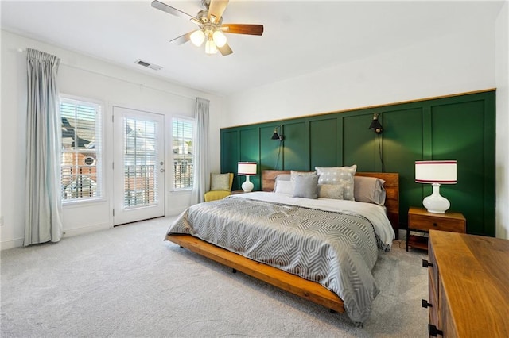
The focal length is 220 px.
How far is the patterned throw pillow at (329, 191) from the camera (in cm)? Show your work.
Endpoints: (317, 190), (343, 192)
Real size: about 37.6 cm
Apparent size = sqrt((343 - 317)^2 + (192 - 190)^2) = 26 px
Distance = focal length * real size / apparent size = 220 * 37.6 / 26 = 318.2 cm
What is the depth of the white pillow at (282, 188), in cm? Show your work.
Endpoints: (275, 187), (293, 187)
Real size: about 31.8 cm
Apparent size = 293 - 275 = 18 px
Distance = focal length * real size / apparent size = 220 * 31.8 / 18 = 388.7 cm
